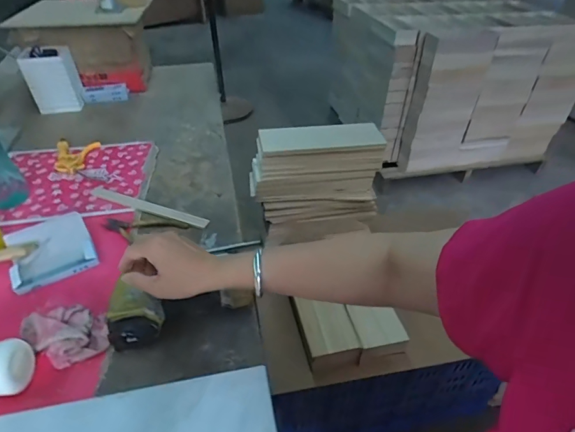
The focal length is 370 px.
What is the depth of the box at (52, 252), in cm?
63.7
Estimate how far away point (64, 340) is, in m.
0.499
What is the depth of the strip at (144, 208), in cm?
74.5
